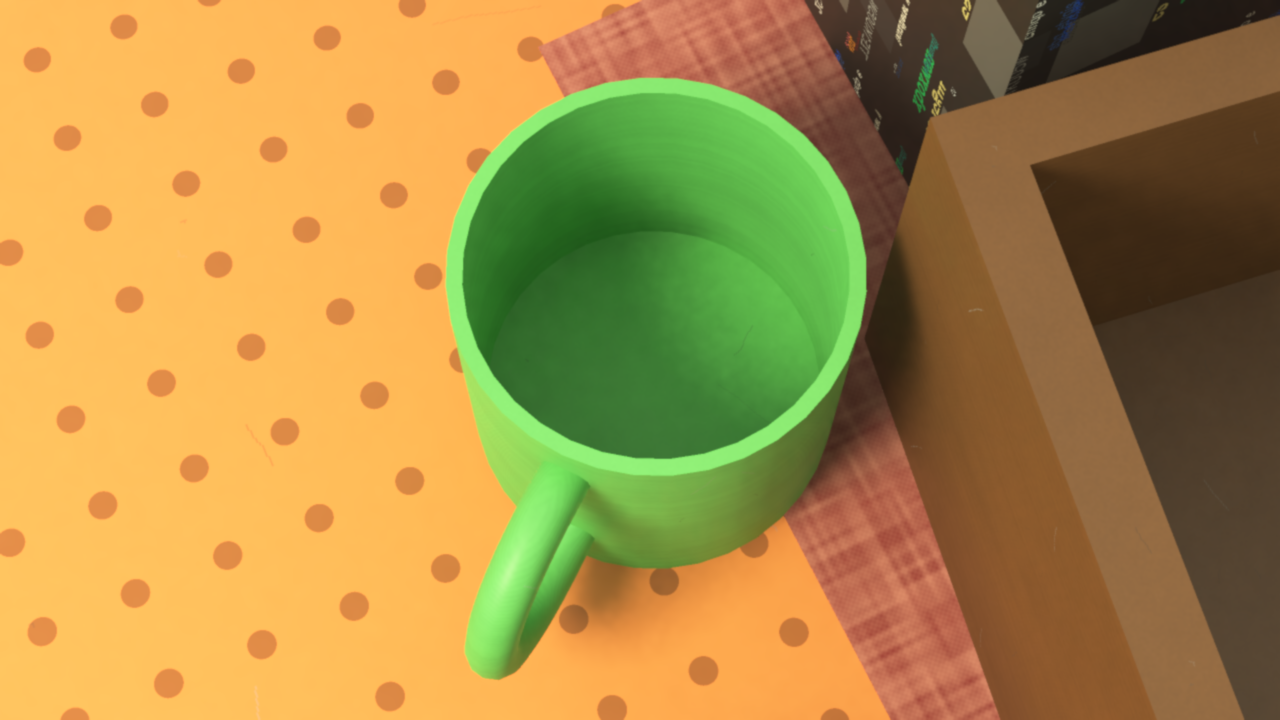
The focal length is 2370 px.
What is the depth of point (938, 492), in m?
0.47
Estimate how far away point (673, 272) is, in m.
0.50
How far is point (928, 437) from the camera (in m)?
0.47
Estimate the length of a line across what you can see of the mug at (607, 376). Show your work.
Real span ≈ 6.8 cm
Opposite edges: (466, 384), (848, 364)
Apparent span = √((848 - 466)² + (384 - 364)²) = 383 px
